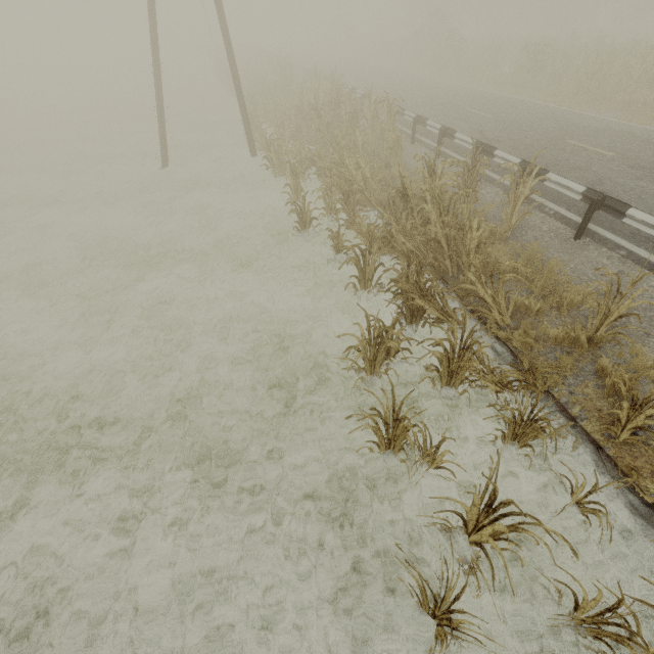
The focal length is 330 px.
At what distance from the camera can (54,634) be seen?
366cm

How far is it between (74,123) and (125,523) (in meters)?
33.1

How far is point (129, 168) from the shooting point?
15.7 m

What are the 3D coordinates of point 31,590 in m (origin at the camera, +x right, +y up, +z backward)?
(-3.59, -3.19, -3.97)

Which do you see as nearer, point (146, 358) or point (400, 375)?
point (400, 375)

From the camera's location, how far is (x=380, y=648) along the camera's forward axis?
3381mm

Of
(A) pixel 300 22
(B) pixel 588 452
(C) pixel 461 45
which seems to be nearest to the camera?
(B) pixel 588 452

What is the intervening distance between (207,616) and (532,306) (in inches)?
243

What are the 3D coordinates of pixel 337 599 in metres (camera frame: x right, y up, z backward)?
(0.12, -3.07, -3.69)

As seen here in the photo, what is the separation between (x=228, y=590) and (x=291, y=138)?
13925mm

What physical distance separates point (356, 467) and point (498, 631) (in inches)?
87.2

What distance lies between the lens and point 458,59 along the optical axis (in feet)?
79.5

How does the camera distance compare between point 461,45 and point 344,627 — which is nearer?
point 344,627

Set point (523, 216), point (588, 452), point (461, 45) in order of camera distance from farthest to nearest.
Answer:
point (461, 45), point (523, 216), point (588, 452)

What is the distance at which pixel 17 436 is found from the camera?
5535 mm

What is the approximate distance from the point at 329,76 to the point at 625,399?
18720 mm

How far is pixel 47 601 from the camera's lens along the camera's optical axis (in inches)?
153

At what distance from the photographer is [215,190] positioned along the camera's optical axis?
12.8m

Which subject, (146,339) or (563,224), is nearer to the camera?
(146,339)

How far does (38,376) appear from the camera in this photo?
650cm

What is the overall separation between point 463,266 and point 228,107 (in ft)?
84.3

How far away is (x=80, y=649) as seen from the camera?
3.55 metres
